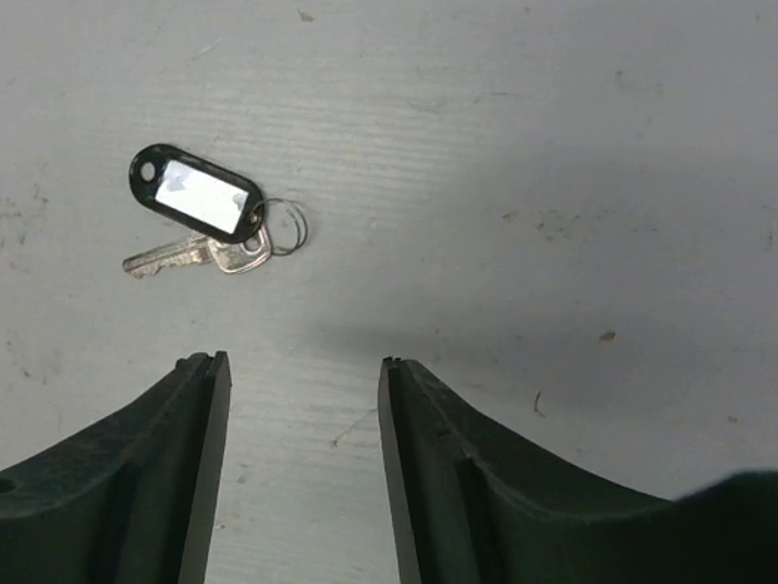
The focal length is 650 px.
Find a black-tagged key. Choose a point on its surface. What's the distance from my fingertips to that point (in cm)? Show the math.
Where the fingertips would meet: at (301, 366), depth: about 14.9 cm
Black-tagged key: at (186, 187), depth: about 20.9 cm
Ahead = object depth - fingertip depth = 20.9 - 14.9 = 6.0 cm
Right of the fingertips: about -3.9 cm
Down from the fingertips: about -5.0 cm
Total distance = sqrt(ahead^2 + right^2 + down^2) = sqrt(6.0^2 + (-3.9)^2 + (-5.0)^2) = 8.7 cm
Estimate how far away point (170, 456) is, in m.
0.100
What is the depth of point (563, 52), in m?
0.183
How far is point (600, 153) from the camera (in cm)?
18.5
